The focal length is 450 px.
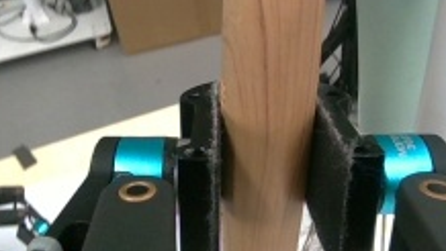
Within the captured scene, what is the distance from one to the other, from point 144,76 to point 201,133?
1.803 meters

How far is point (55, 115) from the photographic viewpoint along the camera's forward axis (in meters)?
1.726

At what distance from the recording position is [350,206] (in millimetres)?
81

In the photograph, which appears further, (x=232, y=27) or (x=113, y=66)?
(x=113, y=66)

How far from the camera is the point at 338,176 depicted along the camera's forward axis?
0.082 m

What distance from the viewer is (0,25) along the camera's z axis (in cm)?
216.5

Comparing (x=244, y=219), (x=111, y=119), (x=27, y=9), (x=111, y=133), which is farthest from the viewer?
(x=27, y=9)

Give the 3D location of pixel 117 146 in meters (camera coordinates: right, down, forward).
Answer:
(-0.021, 0.004, 0.086)

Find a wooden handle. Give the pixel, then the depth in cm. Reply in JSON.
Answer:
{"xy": [273, 86], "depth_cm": 8.6}

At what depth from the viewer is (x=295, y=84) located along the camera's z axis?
8.6 centimetres

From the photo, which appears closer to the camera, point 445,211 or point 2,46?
point 445,211

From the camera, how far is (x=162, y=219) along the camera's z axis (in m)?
0.065

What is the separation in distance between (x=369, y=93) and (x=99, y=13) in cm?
215.1

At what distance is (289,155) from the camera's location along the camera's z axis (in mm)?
94

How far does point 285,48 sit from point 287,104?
0.039ft

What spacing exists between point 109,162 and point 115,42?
2.091m

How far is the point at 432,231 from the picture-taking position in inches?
2.46

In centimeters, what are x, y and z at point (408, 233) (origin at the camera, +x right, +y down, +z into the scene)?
(2.8, 1.6, 6.9)
